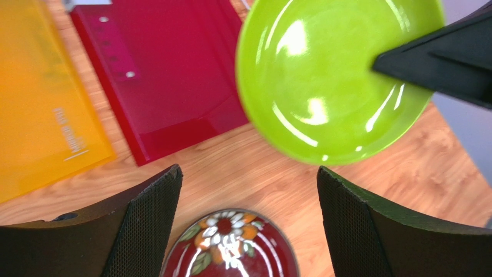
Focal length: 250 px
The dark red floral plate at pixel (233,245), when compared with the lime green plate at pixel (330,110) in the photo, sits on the left.
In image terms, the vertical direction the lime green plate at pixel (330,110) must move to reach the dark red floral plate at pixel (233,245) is down.
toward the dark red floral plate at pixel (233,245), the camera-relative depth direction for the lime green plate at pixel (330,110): farther
